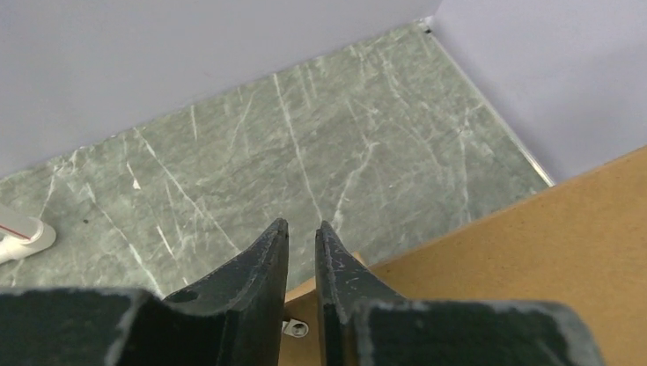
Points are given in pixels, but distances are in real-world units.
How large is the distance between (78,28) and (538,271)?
18.16 inches

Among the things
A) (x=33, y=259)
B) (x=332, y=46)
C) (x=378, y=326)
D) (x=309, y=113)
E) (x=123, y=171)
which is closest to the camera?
(x=378, y=326)

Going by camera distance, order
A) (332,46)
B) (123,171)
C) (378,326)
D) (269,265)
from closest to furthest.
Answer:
(378,326) < (269,265) < (123,171) < (332,46)

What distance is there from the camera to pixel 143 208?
524 mm

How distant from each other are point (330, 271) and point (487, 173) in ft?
2.069

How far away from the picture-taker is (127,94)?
0.508m

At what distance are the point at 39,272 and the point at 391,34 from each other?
69.2cm

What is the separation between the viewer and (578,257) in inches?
5.75

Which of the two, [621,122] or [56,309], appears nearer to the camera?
[56,309]

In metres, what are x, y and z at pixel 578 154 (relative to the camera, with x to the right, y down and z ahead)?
(0.440, -0.049, 0.655)

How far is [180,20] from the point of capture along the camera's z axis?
1.491 feet

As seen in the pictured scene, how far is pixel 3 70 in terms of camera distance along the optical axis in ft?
1.260

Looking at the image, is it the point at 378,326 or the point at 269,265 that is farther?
the point at 269,265

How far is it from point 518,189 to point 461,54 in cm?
29.5

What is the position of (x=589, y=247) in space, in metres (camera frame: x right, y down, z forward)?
(0.102, 0.025, 0.146)

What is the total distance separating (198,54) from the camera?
518 mm

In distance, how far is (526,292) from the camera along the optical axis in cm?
14.6

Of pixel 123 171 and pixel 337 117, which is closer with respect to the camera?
pixel 123 171

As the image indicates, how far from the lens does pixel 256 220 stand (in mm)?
548

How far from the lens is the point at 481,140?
2.240 ft

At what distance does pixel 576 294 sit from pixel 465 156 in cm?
54.1

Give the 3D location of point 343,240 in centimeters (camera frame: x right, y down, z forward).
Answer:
(3.0, 8.5, 56.1)

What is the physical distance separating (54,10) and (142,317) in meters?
0.445
